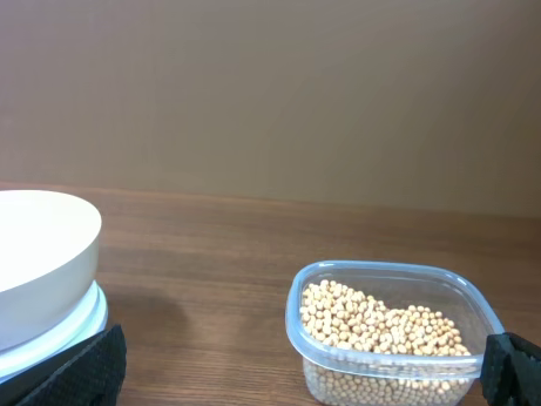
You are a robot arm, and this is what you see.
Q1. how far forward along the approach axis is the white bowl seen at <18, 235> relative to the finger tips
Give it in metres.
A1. approx. 0.234 m

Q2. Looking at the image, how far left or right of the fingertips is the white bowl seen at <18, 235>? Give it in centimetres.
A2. left: 27.3 cm

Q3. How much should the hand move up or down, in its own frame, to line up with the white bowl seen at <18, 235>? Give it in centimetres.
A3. down: 9.4 cm

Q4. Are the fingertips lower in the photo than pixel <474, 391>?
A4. no

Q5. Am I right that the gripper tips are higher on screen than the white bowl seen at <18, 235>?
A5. no

